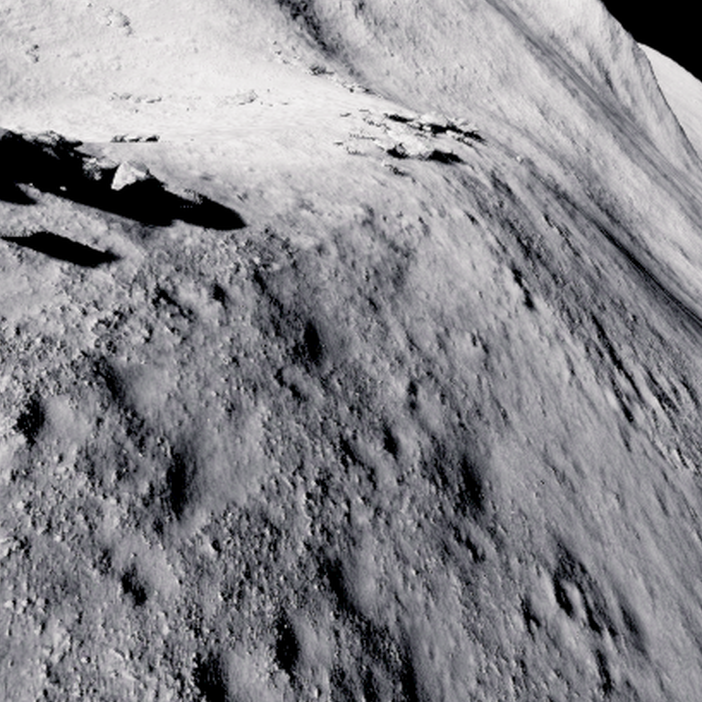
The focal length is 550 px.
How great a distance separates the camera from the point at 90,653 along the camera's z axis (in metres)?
5.66

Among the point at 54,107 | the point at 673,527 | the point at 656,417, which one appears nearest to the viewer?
the point at 673,527

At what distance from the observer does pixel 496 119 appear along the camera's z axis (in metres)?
77.8

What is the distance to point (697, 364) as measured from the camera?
1039 inches

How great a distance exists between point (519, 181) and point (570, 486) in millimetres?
20869

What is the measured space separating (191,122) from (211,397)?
29.6 metres

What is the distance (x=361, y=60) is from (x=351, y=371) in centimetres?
7055

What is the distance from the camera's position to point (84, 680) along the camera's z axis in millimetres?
5508

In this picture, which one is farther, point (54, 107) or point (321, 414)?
point (54, 107)

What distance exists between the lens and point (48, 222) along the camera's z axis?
9.60m

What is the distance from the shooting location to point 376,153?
2410 centimetres

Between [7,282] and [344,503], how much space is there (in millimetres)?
6119

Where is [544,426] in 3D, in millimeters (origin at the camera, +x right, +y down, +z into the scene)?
(4849, 1842, 13961)

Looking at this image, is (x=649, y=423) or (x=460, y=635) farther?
(x=649, y=423)

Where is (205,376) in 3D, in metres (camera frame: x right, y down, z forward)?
(-2.29, 0.38, 8.62)

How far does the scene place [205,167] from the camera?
1605 cm

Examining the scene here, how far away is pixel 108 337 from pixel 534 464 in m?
9.33

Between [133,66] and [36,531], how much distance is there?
4995cm

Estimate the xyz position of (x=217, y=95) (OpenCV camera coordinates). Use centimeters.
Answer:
(-1044, -2002, 4145)

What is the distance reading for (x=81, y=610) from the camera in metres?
5.83

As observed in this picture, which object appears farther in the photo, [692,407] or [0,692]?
[692,407]

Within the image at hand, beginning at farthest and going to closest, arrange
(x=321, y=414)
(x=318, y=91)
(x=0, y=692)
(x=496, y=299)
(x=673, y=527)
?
(x=318, y=91), (x=496, y=299), (x=673, y=527), (x=321, y=414), (x=0, y=692)

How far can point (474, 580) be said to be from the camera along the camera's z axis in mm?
9335
